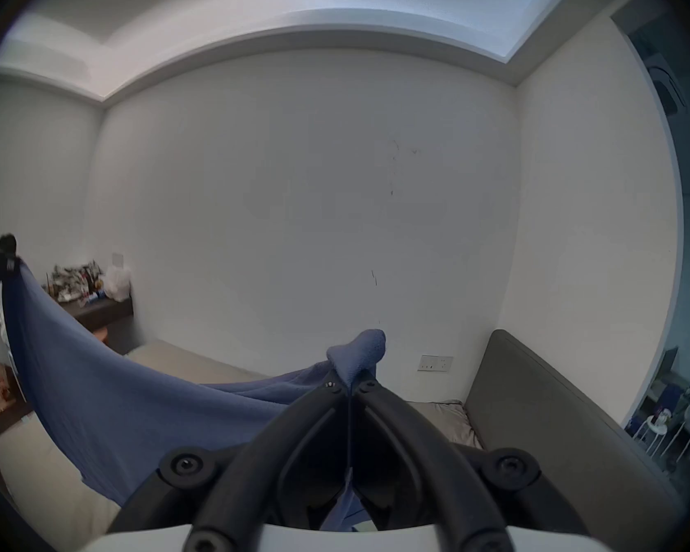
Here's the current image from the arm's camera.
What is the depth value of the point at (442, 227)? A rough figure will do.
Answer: 98 cm
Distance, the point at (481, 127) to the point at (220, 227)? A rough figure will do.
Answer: 142 cm
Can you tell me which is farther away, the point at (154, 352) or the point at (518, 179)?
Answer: The point at (154, 352)
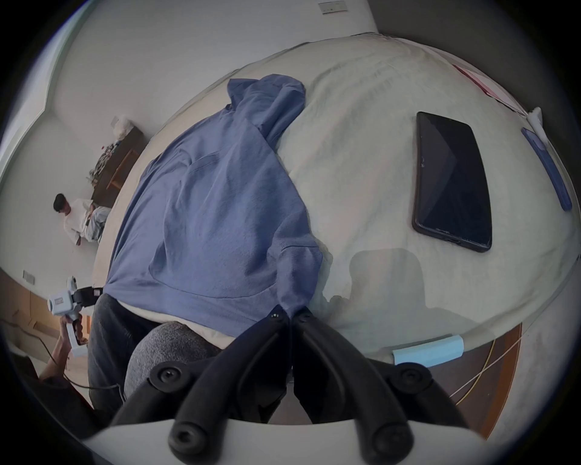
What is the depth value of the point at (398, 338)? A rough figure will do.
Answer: 9 cm
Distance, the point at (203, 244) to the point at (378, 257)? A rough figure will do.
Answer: 16 cm
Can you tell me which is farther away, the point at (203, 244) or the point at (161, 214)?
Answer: The point at (161, 214)
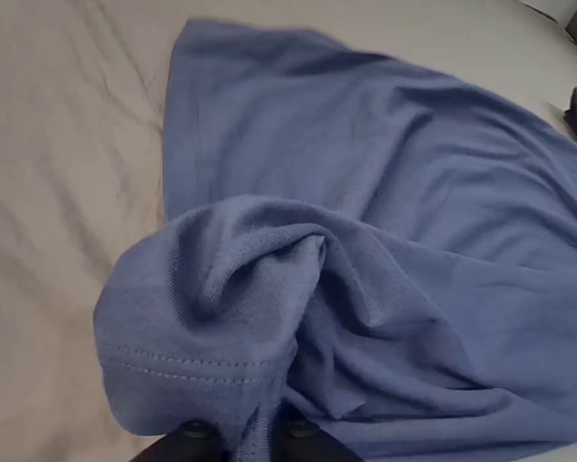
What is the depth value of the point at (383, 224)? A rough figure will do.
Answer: 20 cm
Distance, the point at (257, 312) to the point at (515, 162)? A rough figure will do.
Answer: 28 cm
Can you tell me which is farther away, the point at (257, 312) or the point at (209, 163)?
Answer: The point at (209, 163)
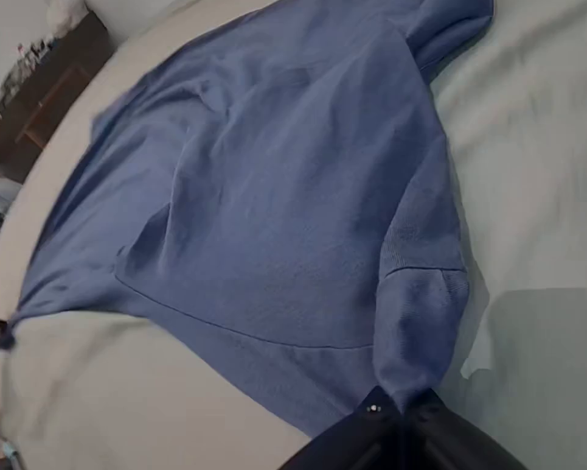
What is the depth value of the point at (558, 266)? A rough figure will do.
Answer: 10 cm
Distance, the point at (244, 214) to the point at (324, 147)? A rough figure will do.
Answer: 6 cm
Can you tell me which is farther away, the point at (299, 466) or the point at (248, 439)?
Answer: The point at (248, 439)
